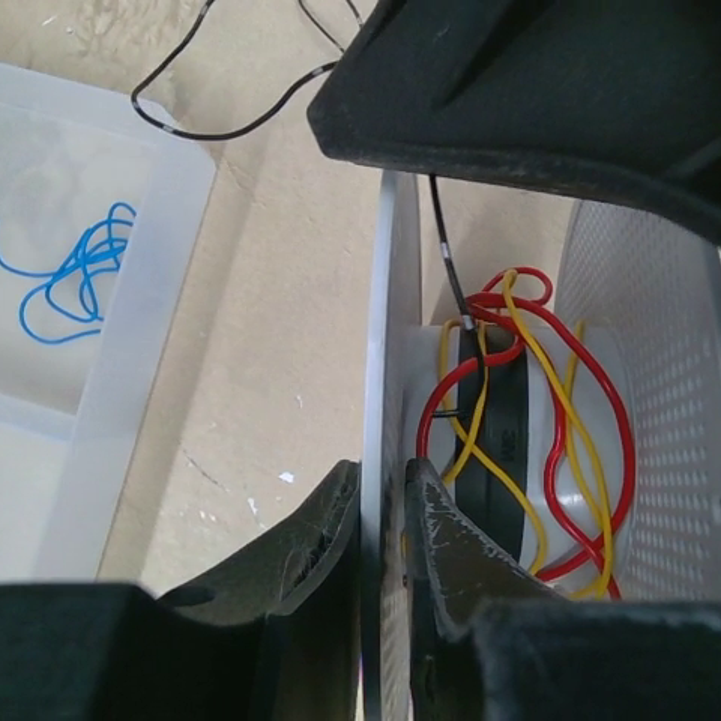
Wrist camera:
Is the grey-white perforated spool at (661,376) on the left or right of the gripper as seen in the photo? Right.
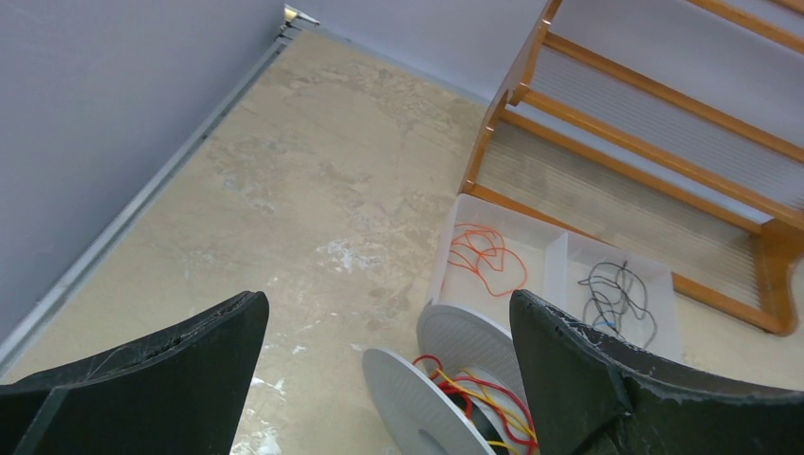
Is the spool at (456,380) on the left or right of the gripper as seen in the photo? Right.
